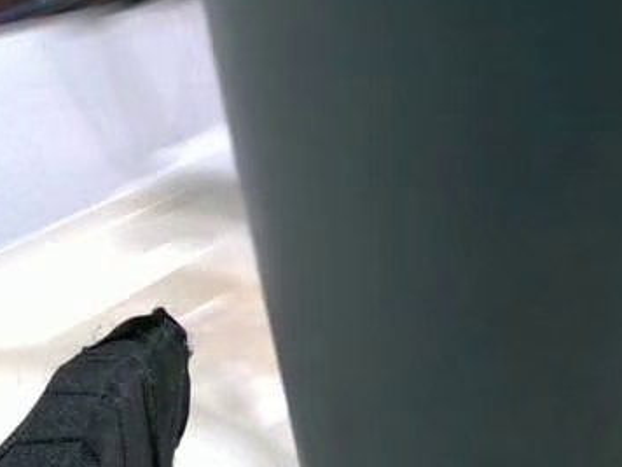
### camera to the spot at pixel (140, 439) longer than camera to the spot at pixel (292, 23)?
Yes

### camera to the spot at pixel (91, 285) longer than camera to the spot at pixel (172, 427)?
Yes

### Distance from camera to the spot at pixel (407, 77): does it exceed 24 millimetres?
Yes

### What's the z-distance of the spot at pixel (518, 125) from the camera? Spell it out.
Forty-six millimetres

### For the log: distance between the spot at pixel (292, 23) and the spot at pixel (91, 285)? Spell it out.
Four hundred thirty-three millimetres

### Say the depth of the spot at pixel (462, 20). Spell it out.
Forty-five millimetres

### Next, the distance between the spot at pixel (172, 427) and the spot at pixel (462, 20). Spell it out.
Sixty-five millimetres

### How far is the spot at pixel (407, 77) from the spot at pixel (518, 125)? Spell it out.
Eight millimetres

